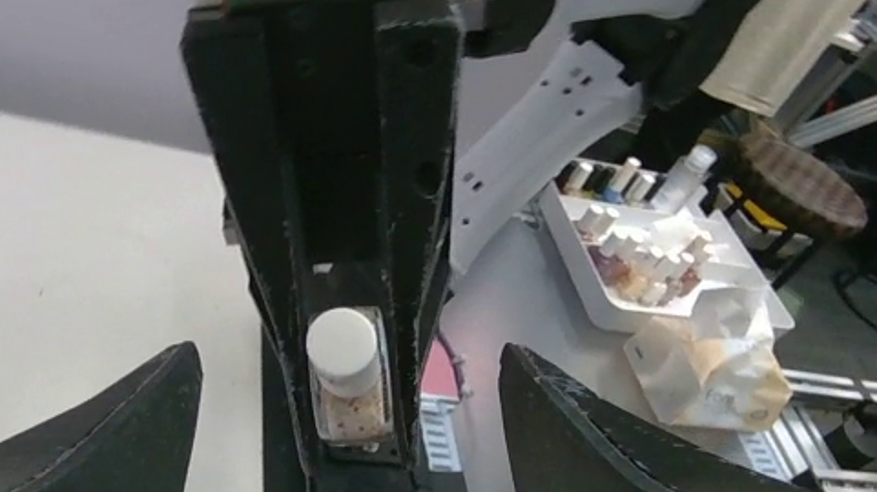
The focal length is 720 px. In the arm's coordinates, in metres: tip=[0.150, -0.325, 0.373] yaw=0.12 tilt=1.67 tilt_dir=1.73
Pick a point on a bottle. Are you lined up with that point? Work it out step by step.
Bottle: pixel (352, 405)
Going straight down, the gripper lands at: (335, 382)
Offset right in the picture ≈ 0.013 m
Offset up in the picture ≈ 0.013 m, ignoring height (the point only appears below the landing spot because of the viewpoint)
Picture right, in the arm's axes = (cos(yaw), sin(yaw)) = (cos(0.12), sin(0.12)) = (0.993, 0.120)
Picture up, in the arm's axes = (-sin(yaw), cos(yaw)) = (-0.120, 0.993)
Move = offset right × picture right + offset up × picture up = 0.013 × (0.993, 0.120) + 0.013 × (-0.120, 0.993) = (0.011, 0.014) m
New position = tip + move = (0.150, -0.325) + (0.011, 0.014) = (0.161, -0.311) m
Length of the move = √(0.011² + 0.014²) = 0.018 m
Lined up (within 0.02 m)? 0.018 < 0.02, so yes
